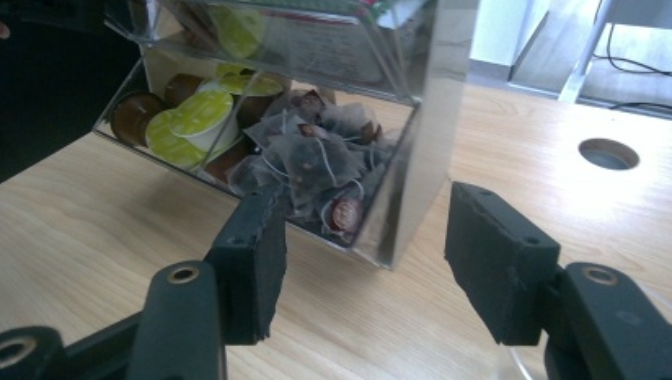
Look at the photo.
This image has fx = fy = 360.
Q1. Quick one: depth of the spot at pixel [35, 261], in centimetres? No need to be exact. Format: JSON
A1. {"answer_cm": 30}

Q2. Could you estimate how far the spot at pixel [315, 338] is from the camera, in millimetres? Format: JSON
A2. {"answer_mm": 236}

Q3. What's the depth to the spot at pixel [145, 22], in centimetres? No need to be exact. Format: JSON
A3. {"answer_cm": 30}

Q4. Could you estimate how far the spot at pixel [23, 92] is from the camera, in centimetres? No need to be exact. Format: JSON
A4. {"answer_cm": 94}

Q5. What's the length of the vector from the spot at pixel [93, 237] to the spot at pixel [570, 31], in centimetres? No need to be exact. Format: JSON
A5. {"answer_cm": 244}

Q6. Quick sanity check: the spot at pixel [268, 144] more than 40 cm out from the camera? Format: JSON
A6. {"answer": false}

